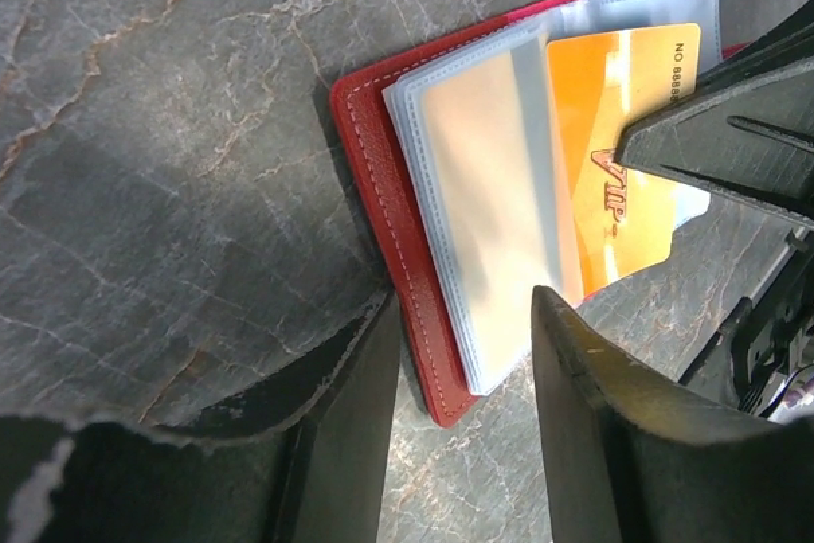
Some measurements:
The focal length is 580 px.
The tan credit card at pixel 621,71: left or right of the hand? Right
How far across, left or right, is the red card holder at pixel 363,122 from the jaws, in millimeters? Left by 22 mm
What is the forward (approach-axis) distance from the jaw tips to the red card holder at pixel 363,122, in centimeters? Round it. 2 cm
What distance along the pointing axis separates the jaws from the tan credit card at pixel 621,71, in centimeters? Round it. 7 cm
